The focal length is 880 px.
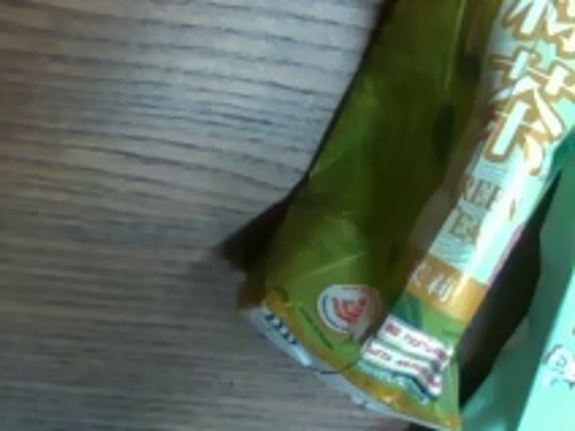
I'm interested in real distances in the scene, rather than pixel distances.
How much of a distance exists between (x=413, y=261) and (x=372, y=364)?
0.02 metres

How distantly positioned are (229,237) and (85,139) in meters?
0.04

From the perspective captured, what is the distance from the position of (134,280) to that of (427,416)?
0.09 metres

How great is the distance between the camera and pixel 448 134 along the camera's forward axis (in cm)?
19.1

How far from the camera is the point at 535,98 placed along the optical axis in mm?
180

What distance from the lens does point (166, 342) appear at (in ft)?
0.78

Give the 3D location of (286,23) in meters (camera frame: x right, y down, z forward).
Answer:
(-0.001, -0.047, 0.228)

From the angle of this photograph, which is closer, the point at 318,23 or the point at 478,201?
the point at 478,201

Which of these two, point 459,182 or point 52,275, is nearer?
point 459,182

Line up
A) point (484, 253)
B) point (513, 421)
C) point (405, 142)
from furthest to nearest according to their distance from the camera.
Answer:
point (513, 421), point (405, 142), point (484, 253)

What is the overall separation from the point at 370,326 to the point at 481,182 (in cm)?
3.6

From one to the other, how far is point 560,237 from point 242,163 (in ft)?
0.27

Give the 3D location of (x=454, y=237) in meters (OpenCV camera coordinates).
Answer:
(0.033, 0.005, 0.179)

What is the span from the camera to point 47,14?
217 mm

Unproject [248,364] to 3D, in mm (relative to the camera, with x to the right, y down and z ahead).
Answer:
(-11, 42, 242)

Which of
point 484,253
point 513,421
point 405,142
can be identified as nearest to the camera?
point 484,253

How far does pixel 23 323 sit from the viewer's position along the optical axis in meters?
0.23

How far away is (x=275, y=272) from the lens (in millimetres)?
201

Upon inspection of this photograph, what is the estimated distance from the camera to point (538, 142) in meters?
0.18

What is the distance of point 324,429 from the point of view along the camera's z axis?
0.25m

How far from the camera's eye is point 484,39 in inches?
7.39

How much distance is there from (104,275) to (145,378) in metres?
0.03

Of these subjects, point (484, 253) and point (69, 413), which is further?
point (69, 413)
